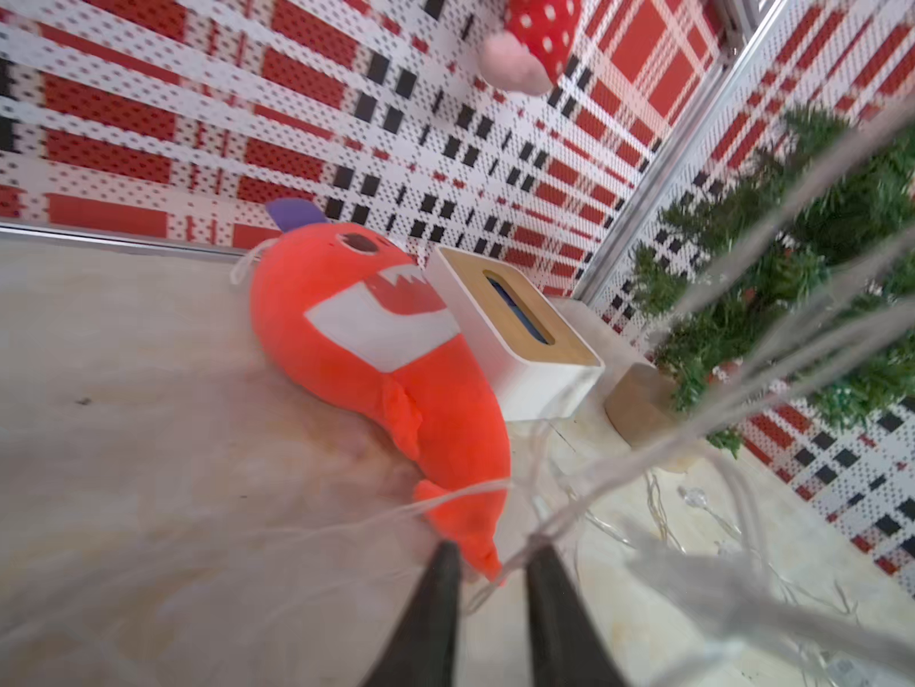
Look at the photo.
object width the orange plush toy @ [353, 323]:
8.7 cm
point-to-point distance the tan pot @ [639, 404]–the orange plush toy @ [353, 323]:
30.4 cm
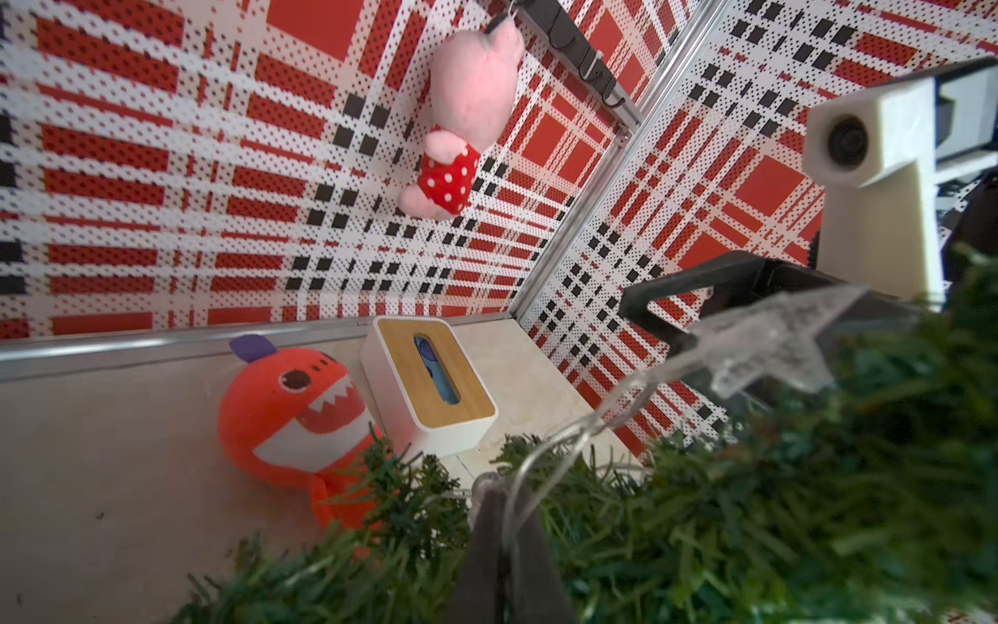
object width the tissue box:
13.4 cm
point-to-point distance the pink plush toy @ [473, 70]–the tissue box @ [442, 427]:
34.0 cm
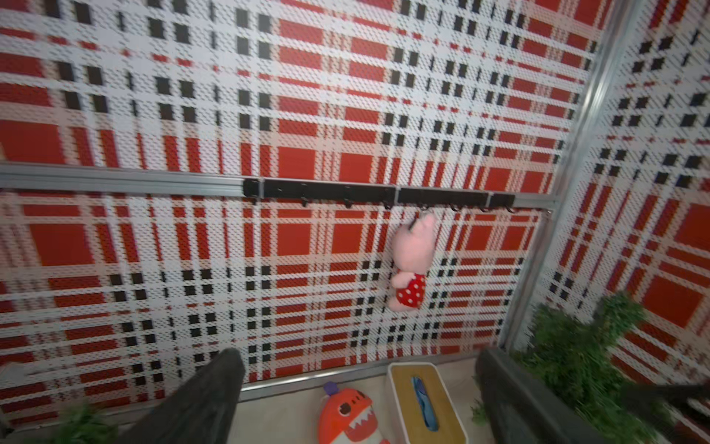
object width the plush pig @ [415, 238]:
7.6 cm
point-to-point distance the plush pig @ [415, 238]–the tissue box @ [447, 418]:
34.9 cm
